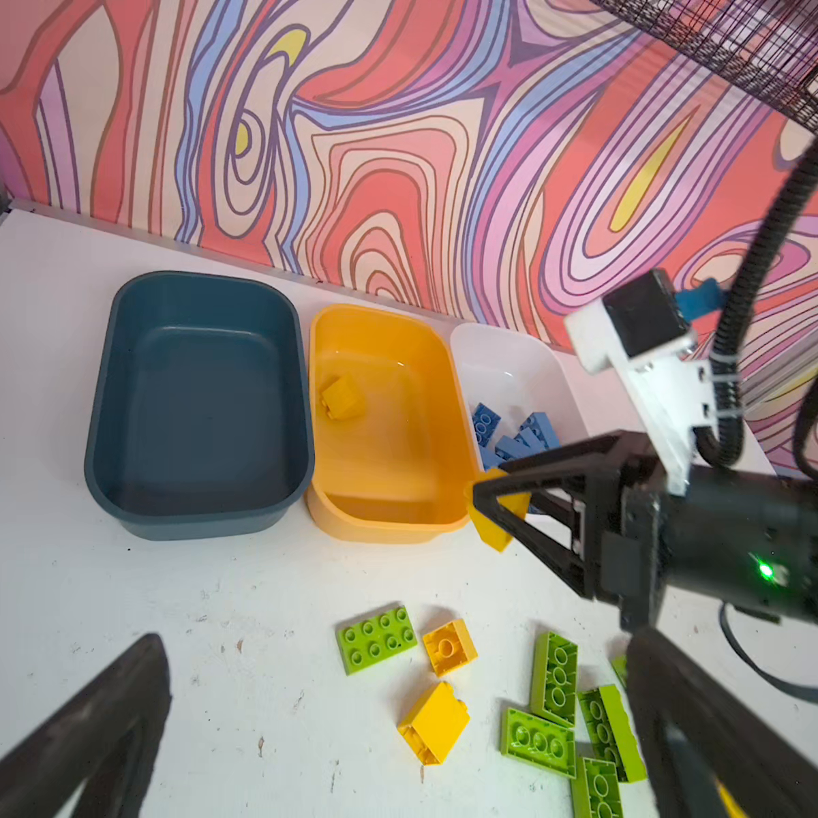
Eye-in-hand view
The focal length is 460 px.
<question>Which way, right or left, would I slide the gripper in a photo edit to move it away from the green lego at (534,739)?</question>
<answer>left</answer>
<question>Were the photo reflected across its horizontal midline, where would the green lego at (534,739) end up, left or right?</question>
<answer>right</answer>
